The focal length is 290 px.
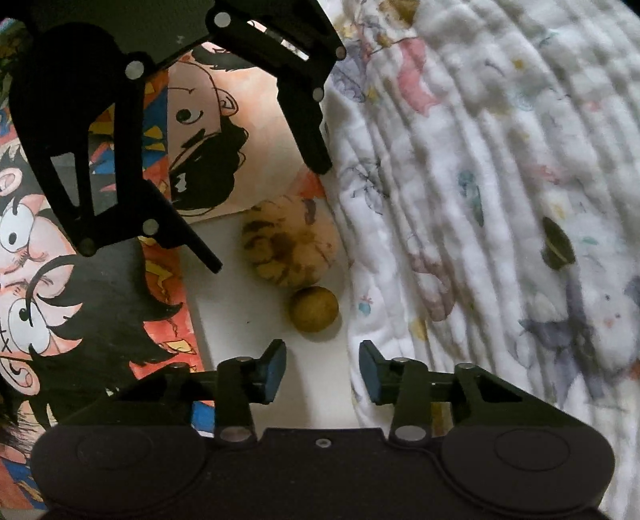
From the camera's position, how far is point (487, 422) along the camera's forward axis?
0.055 metres

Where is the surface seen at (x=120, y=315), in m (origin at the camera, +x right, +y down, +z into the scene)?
(-0.106, 0.021, 0.129)

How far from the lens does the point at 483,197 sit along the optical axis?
10.3 cm

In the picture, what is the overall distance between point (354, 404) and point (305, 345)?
0.055m

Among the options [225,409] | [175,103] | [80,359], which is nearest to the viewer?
[225,409]

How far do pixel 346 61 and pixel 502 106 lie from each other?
3.98 inches

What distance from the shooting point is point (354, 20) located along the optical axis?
125 mm

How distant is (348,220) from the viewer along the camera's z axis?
0.595ft

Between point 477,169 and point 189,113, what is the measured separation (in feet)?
0.545

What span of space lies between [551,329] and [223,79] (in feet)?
0.760

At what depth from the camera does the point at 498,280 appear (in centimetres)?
10.5

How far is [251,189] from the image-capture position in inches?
6.80

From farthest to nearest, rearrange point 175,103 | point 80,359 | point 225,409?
point 175,103
point 80,359
point 225,409

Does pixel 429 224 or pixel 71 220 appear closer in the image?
pixel 71 220

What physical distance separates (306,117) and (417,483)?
148 mm

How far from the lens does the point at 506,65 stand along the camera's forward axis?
2.92 inches

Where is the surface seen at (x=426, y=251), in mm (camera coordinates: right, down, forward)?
(50, -12, 139)

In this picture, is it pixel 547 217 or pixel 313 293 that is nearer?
pixel 547 217

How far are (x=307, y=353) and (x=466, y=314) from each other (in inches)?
3.88

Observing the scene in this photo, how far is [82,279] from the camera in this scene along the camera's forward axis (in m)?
0.121

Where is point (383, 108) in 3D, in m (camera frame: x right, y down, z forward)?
(0.030, -0.085, 0.134)

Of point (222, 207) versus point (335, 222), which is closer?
point (222, 207)

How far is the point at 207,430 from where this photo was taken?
0.143 m
